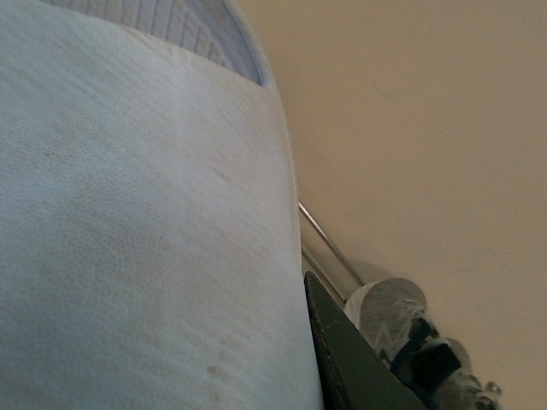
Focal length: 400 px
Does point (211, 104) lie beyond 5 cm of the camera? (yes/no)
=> yes
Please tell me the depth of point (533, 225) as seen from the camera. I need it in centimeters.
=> 40.3 cm
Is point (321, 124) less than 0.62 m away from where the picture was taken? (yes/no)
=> yes
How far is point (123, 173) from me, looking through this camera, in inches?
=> 2.5 in
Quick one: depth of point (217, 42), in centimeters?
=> 8.9 cm
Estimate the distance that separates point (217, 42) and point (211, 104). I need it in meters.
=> 0.023 m
